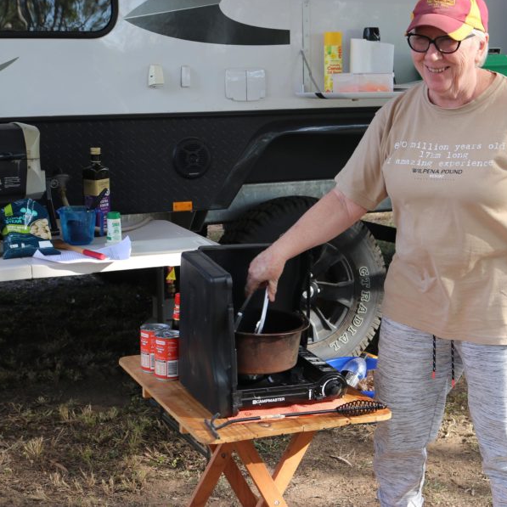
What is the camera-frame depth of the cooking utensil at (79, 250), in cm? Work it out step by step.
Edge pixels: (52, 242), (106, 258)
Real span across the line of sight ≈ 22.0 cm
Span in pixels = sqrt((106 - 52)^2 + (258 - 242)^2) = 56 px
Focal length ≈ 940 px
Distance = focal length * real span / span in pixels = 940 * 22.0 / 56 = 369.3 cm
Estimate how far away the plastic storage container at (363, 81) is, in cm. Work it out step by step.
Edge pixels: (332, 82), (394, 83)
Real span across the line of sight ≈ 28.8 cm
Span in pixels = sqrt((394 - 332)^2 + (83 - 82)^2) = 62 px
Distance = focal length * real span / span in pixels = 940 * 28.8 / 62 = 436.6 cm
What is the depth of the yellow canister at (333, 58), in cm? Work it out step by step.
Edge pixels: (332, 31), (332, 92)
Real span across the line of sight ≈ 28.8 cm
Span in pixels = 92 - 31 = 61 px
Distance = focal length * real span / span in pixels = 940 * 28.8 / 61 = 443.8 cm
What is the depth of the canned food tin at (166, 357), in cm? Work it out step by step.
Edge pixels: (166, 328), (166, 379)
Real span across the line of sight ≈ 13.7 cm
Span in pixels = 379 - 328 = 51 px
Distance = focal length * real span / span in pixels = 940 * 13.7 / 51 = 252.5 cm
